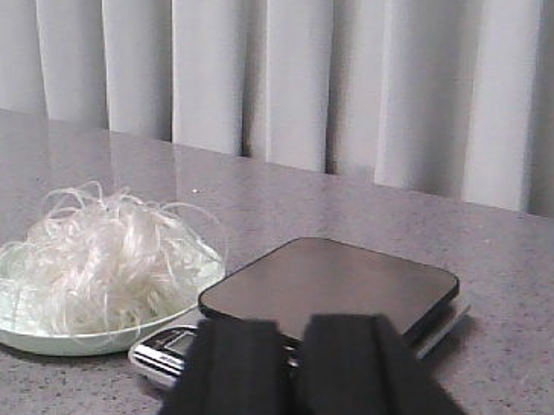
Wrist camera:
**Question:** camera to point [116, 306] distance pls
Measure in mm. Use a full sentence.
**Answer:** Measured from the camera, point [116, 306] is 485 mm away.

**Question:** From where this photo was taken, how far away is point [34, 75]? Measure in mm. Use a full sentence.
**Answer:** Point [34, 75] appears at a camera distance of 1170 mm.

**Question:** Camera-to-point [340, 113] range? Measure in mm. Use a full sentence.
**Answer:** Judging by eye, point [340, 113] is 878 mm from the camera.

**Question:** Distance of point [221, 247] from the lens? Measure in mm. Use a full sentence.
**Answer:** Point [221, 247] sits 670 mm from the camera.

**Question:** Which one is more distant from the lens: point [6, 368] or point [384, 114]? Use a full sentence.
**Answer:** Given point [6, 368] and point [384, 114], the farther one from the lens is point [384, 114].

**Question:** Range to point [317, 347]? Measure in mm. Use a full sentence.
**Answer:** The z-distance from the camera to point [317, 347] is 101 mm.

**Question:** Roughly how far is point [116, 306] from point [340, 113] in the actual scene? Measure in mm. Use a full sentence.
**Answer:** The distance of point [116, 306] from point [340, 113] is about 465 mm.

